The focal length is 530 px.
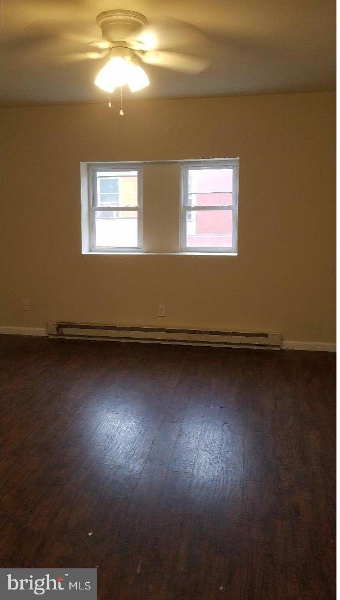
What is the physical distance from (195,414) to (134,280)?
2.32 m

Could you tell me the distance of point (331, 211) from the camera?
522 centimetres

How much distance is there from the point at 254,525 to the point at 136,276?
12.0 feet

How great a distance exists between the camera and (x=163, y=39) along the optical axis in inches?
138

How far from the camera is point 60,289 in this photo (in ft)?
19.4

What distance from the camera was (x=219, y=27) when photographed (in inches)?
130

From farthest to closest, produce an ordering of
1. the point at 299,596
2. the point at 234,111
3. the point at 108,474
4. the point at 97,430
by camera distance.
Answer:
the point at 234,111 → the point at 97,430 → the point at 108,474 → the point at 299,596

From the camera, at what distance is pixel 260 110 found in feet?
17.1

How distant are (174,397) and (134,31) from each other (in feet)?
8.43

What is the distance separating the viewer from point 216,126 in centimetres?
532

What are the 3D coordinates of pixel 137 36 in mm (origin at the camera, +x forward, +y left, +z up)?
(3402, 210, 1703)

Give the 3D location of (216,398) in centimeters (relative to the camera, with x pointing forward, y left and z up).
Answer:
(407, -36, -76)

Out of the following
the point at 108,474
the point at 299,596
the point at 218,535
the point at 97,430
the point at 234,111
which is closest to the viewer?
the point at 299,596

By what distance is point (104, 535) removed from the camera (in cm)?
231

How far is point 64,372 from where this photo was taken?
15.4 ft

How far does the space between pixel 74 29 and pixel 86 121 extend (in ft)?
7.49

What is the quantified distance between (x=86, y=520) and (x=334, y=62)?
146 inches

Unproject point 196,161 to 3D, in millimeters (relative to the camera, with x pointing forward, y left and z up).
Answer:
(5613, -281, 1471)

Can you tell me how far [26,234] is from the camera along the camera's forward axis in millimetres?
5910

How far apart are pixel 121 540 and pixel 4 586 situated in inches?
20.1

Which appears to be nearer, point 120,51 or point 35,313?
point 120,51

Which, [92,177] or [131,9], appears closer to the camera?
[131,9]
